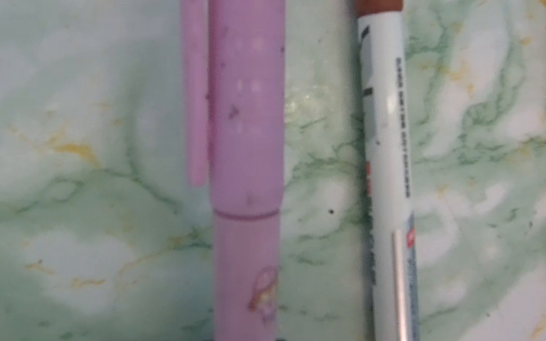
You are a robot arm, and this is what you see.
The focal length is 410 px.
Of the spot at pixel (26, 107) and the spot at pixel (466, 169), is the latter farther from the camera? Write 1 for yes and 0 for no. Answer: 1
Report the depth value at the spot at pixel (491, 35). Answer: 12cm
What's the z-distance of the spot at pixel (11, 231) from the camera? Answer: 8cm
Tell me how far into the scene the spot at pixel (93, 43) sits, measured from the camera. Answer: 8cm
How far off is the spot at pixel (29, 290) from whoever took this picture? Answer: 9cm
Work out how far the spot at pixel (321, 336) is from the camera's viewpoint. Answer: 11cm
